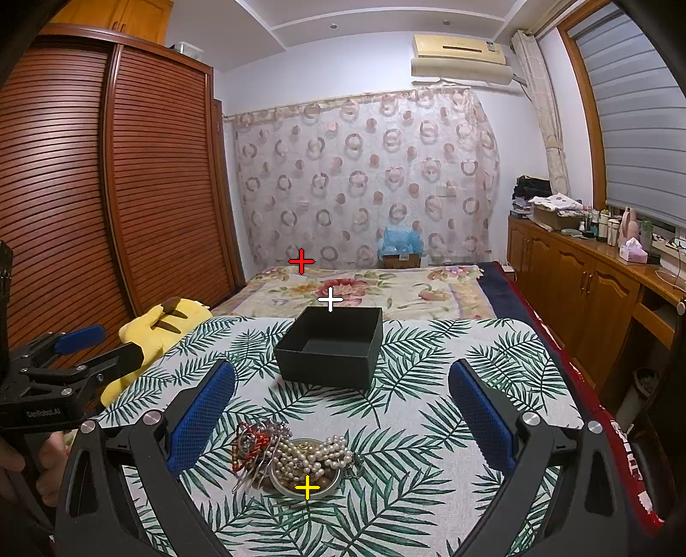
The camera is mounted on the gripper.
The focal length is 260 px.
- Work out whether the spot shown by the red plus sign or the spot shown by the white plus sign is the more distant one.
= spot shown by the red plus sign
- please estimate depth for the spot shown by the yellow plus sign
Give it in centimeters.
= 19
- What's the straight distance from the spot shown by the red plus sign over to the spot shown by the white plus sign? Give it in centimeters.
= 119
